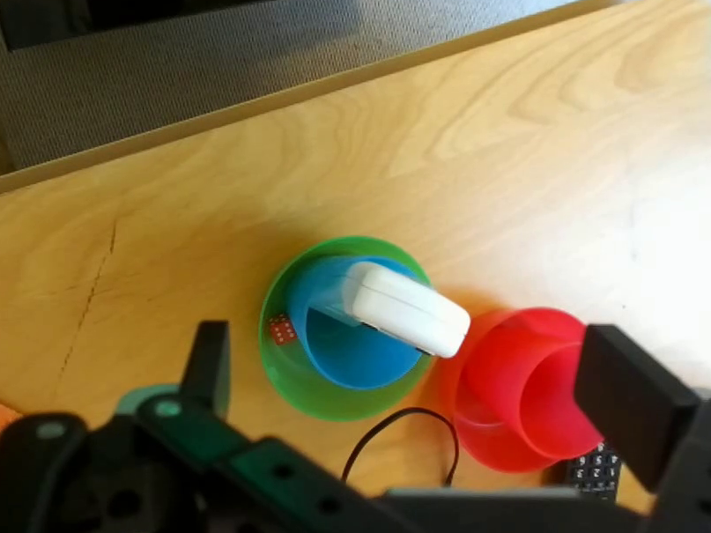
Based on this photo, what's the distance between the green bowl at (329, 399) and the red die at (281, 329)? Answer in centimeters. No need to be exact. approx. 6 centimeters
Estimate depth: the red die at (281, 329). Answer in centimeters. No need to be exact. approx. 39 centimeters
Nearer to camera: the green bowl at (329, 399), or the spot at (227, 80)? the green bowl at (329, 399)
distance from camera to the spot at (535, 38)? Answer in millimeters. approx. 480 millimeters
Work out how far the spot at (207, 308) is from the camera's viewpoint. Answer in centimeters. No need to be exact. approx. 43 centimeters
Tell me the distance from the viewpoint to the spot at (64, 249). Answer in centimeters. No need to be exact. approx. 39 centimeters
